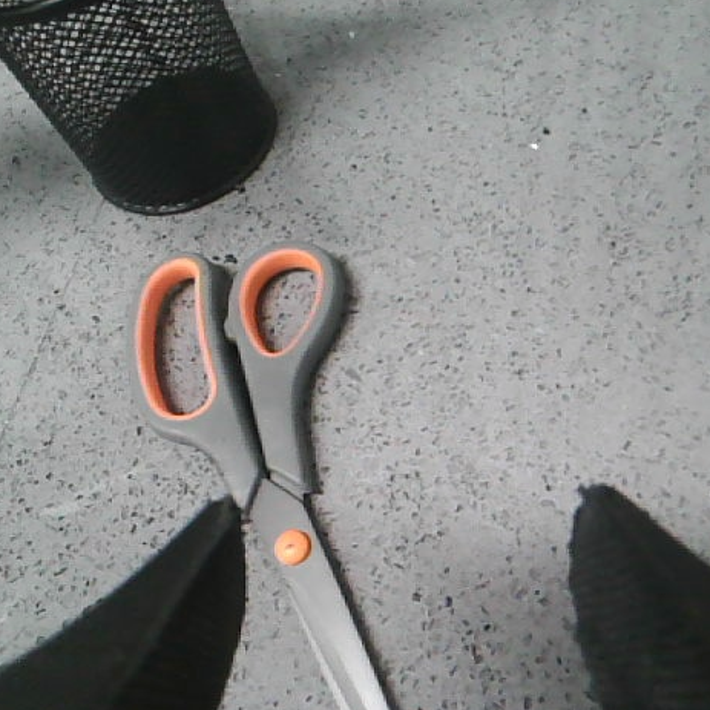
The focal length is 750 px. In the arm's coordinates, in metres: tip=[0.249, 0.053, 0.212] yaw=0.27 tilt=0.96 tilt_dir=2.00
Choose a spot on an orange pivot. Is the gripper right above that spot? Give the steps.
Orange pivot: pixel (287, 545)
Spot straight below the gripper: (505, 664)
Offset right in the image: about -0.059 m
Offset up in the image: about 0.034 m
Image right, in the arm's axes = (cos(yaw), sin(yaw)) = (cos(0.27), sin(0.27)) = (0.964, 0.267)
Image up, in the arm's axes = (-sin(yaw), cos(yaw)) = (-0.267, 0.964)
Move = offset right * image right + offset up * image up = -0.059 * (0.964, 0.267) + 0.034 * (-0.267, 0.964) = (-0.066, 0.017) m
New position = tip + move = (0.249, 0.053) + (-0.066, 0.017) = (0.183, 0.070) m
Distance to move = sqrt((-0.066)^2 + 0.017^2) = 0.068 m
Lined up (within 0.02 m)? 0.068 >= 0.02, so no
